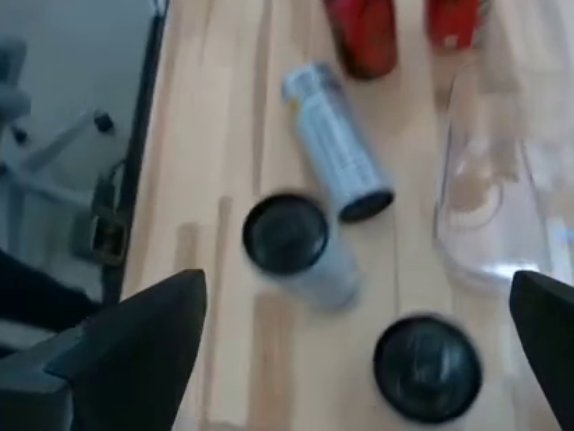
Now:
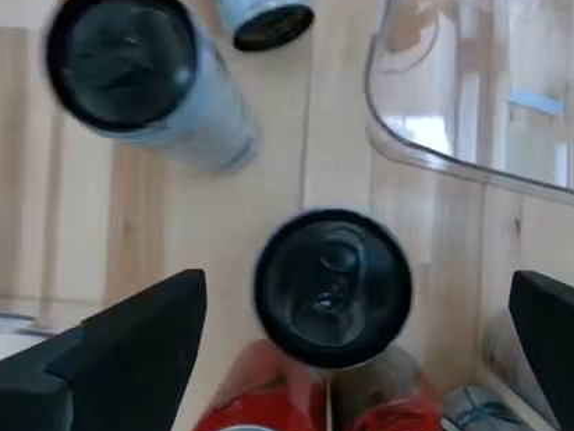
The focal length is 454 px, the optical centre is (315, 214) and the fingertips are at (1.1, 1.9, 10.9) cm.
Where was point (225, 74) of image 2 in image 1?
[340, 239]
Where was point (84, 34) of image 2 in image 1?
[263, 224]
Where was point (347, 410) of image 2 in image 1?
out of view
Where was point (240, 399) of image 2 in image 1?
out of view
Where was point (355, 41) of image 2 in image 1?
[425, 208]
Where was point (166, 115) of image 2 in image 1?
[308, 266]
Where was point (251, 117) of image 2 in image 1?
[356, 267]
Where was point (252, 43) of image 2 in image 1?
[353, 217]
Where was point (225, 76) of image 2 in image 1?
[341, 240]
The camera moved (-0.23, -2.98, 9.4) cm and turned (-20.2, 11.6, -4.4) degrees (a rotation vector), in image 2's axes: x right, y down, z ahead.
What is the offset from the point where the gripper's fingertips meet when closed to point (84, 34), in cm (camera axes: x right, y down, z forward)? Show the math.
Match in image 1: (263, 224)
Lens distortion: small
Corrected for the turn = (263, 224) rotated by (20.2, -11.6, 4.4) degrees = (165, 46)
Shift in x = 165 - 84 = 81 px
Pixels from centre = 165 - 315 = -150 px
Depth = (focal length × move right - pixels from centre × move ahead) / shift = (454 × (-0.23) - (-150) × 9.4) / 81 = (-104.42 - (-1410)) / 81 = 1305.58 / 81 = 16.1 cm
Right of the camera ≈ -8.3 cm
Down from the camera ≈ -6.5 cm
Offset = (right, down, depth) - fingertips = (-8.3, -6.5, 16.1) - (1.1, 1.9, 10.9) = (-9.4, -8.4, 5.2) cm
Between the fingers? no
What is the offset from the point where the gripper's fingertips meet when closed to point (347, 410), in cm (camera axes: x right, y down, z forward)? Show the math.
Match in image 1: out of view, so can't triangulate
Depth by eye ≈ 22.3 cm
Right of the camera = (x - centre x) × depth / focal length = (347 - 315) × 22.3 / 454 = 1.6 cm
Down from the camera = (y - centre y) × depth / focal length = (410 - 214) × 22.3 / 454 = 9.6 cm
Offset = (right, down, depth) - fingertips = (1.6, 9.6, 22.3) - (1.1, 1.9, 10.9) = (0.5, 7.7, 11.4) cm
Between the fingers? no
